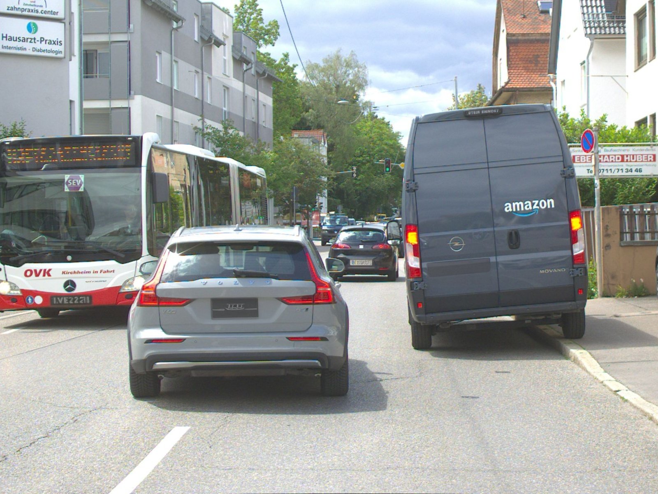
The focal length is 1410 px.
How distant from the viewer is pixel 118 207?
23.1 m

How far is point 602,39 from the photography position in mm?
45827

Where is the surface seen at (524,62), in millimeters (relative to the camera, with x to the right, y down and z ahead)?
(9986, -9352, 71745)

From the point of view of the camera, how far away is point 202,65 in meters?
70.3

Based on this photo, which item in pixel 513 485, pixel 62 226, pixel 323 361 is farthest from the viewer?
pixel 62 226

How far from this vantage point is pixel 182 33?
6638cm

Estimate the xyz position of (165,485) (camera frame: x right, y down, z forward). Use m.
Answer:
(-0.95, 1.37, 8.18)

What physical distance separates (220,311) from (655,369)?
5035mm

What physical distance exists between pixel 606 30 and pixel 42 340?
96.8 feet

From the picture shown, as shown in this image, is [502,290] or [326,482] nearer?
[326,482]

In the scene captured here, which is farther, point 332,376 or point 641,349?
point 641,349

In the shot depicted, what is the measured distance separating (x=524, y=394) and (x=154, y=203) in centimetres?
1155

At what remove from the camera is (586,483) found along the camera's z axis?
27.4 feet

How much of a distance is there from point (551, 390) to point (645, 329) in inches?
192

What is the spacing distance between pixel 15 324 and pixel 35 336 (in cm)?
234

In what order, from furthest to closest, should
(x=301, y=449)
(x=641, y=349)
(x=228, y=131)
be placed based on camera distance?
(x=228, y=131) > (x=641, y=349) > (x=301, y=449)

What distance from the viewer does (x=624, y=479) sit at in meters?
8.52

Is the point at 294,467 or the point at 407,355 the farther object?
the point at 407,355

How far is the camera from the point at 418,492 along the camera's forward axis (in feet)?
26.3

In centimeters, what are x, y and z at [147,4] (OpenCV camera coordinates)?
(-791, -1047, 6139)

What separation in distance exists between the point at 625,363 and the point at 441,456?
563 centimetres

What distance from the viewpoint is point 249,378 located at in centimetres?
1125

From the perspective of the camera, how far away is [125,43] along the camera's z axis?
202 feet
